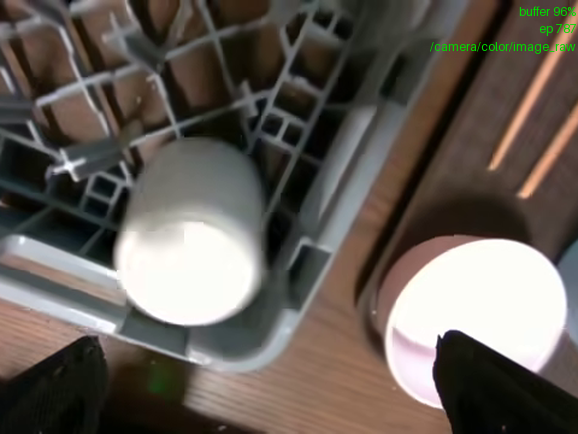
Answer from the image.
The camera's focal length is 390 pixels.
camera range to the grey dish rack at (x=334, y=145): 0.192 meters
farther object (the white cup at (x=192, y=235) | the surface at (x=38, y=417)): The white cup at (x=192, y=235)
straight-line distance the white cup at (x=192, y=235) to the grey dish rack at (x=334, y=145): 0.084 meters
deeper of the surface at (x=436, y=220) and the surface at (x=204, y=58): The surface at (x=436, y=220)
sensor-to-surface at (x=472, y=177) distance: 0.280 meters
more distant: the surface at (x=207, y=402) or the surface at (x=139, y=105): The surface at (x=207, y=402)
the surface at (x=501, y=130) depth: 0.275 meters
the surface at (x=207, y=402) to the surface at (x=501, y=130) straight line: 0.288 meters
